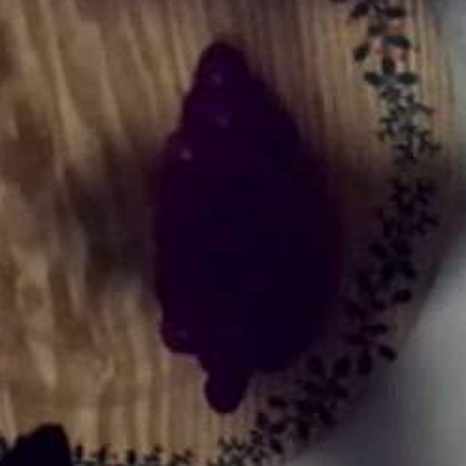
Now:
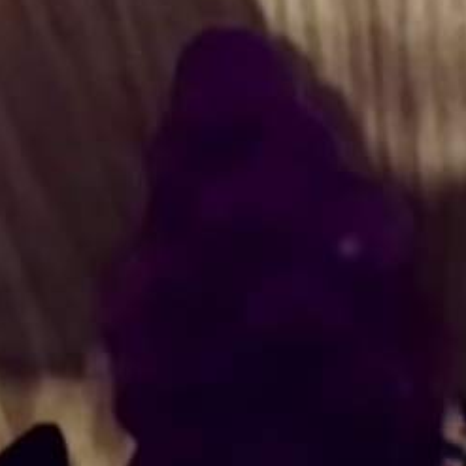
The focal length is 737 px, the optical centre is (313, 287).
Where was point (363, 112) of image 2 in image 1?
[295, 110]
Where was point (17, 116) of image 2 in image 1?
[120, 104]
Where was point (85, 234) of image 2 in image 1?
[149, 171]
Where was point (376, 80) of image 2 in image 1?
[301, 85]
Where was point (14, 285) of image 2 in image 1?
[105, 201]
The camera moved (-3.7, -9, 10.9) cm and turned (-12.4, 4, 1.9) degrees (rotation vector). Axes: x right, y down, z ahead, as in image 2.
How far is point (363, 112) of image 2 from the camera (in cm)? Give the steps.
In image 1: (295, 110)
Lens distortion: too large to triangulate
Depth by eye ≈ 13.4 cm
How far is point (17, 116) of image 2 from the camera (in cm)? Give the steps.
In image 1: (120, 104)
Lens distortion: too large to triangulate
Depth by eye ≈ 13.7 cm
